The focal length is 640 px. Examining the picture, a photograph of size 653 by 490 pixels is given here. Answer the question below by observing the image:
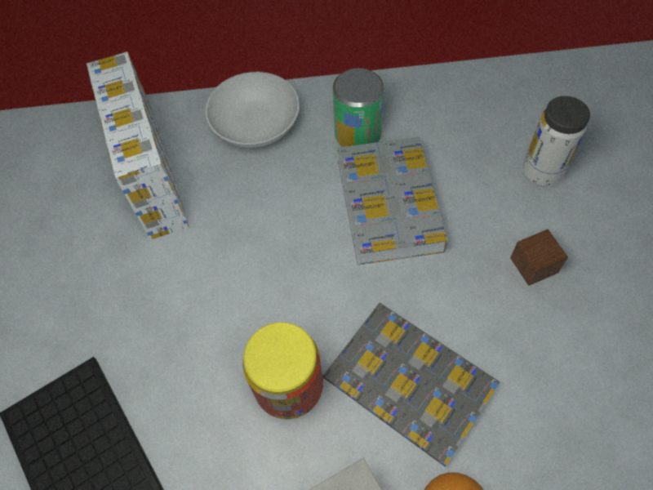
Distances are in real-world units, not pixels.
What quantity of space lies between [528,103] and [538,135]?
17.0 centimetres

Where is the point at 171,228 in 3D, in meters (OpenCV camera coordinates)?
(-0.224, -0.024, 0.924)

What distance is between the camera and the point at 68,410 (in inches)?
31.30

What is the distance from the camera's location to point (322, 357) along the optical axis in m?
0.834

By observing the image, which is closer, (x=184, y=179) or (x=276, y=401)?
(x=276, y=401)

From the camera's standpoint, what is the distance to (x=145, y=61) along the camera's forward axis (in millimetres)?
2013

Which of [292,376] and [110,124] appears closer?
[292,376]

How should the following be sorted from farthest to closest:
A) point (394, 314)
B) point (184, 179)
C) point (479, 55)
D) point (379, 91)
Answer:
point (479, 55) → point (184, 179) → point (379, 91) → point (394, 314)

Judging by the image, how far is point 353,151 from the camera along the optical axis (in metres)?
0.954

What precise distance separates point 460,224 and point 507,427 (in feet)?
0.954

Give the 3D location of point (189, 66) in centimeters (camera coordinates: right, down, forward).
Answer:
(-42.8, -55.8, 199.6)

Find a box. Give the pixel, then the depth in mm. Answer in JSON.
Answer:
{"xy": [136, 146], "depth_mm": 814}

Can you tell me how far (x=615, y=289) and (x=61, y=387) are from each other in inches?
29.11

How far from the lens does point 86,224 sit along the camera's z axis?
94.8 cm

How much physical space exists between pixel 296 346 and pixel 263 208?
0.290 meters

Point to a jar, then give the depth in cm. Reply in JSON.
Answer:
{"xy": [283, 370], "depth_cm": 70.9}

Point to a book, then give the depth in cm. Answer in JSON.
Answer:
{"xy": [412, 382], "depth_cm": 80.3}

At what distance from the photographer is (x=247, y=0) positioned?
213.3cm

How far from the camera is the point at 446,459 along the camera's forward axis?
2.480 ft

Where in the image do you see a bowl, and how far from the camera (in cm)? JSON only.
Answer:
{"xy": [252, 109], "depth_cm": 103.9}

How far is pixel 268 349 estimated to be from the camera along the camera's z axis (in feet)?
2.367
